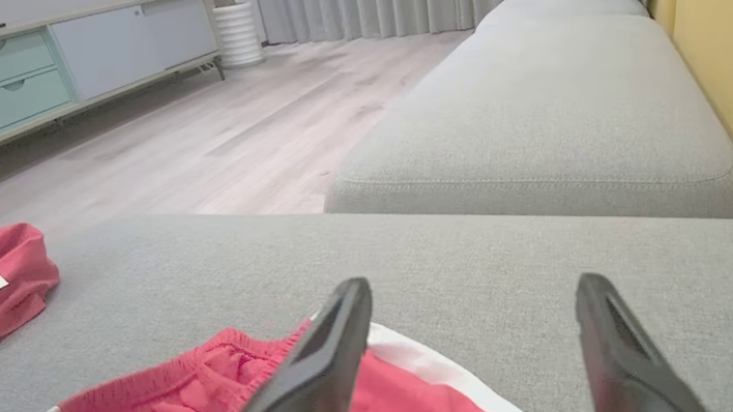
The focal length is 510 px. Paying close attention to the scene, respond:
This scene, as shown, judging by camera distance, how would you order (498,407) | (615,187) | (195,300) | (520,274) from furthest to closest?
(615,187), (195,300), (520,274), (498,407)

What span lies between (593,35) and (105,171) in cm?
178.8

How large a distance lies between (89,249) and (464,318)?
0.418m

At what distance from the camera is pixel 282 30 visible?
14.297ft

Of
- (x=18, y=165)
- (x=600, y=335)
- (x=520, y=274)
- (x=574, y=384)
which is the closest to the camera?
(x=600, y=335)

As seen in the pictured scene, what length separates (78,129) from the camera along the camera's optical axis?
2.817m

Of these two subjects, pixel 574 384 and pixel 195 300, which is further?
pixel 195 300

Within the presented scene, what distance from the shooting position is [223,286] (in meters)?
0.432

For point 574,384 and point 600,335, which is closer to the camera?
point 600,335

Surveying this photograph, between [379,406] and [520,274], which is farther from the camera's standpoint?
[520,274]

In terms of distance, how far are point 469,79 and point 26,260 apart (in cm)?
72.6

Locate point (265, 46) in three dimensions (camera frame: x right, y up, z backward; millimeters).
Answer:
(-786, 1278, -4446)

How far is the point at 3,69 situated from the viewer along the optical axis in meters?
2.242

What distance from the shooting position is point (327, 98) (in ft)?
8.401

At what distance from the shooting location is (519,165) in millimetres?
625

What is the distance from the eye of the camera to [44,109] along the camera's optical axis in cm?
237.8

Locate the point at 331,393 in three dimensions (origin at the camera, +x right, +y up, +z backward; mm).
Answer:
(-6, -31, -83)

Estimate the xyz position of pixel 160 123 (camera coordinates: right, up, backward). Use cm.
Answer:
(-94.1, 37.6, -263.5)

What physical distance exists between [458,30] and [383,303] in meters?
3.789

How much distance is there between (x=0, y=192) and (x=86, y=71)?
696 mm

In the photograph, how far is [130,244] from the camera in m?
0.557

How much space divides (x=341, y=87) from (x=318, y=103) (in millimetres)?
259

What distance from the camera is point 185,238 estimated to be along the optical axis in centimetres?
54.6
